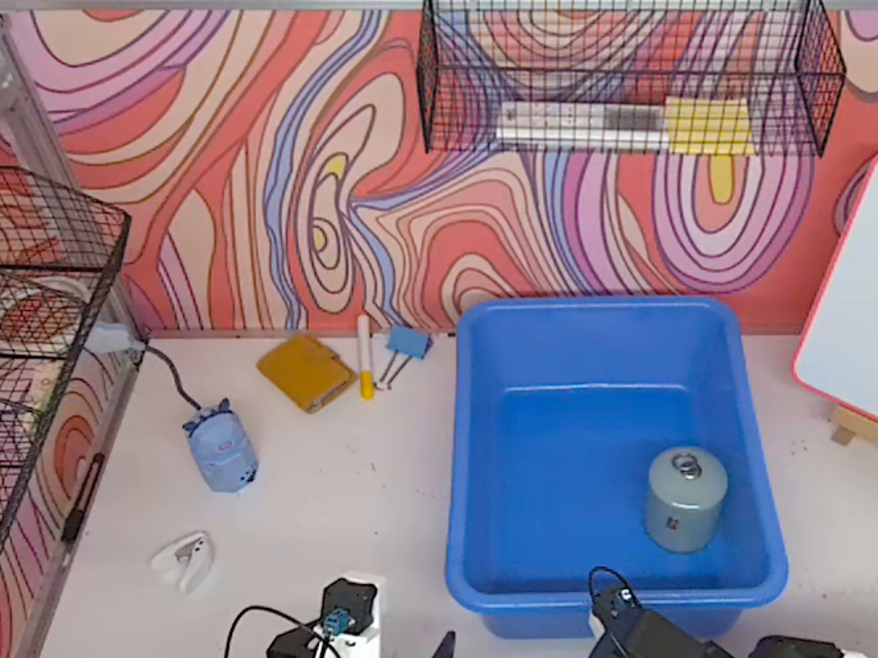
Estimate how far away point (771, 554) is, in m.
0.881
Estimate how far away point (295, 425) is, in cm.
114.7
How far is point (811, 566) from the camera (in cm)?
101.1
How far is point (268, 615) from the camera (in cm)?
63.0
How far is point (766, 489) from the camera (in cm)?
93.3
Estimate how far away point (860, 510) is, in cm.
105.2
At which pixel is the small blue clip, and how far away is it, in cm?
(410, 344), 121.2 cm
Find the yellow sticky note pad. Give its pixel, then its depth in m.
(303, 367), 1.181 m
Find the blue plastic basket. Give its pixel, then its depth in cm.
(559, 413), 117.6 cm
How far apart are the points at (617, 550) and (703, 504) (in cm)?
11.0
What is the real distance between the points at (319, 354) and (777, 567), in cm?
62.3
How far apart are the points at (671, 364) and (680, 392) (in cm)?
3.7
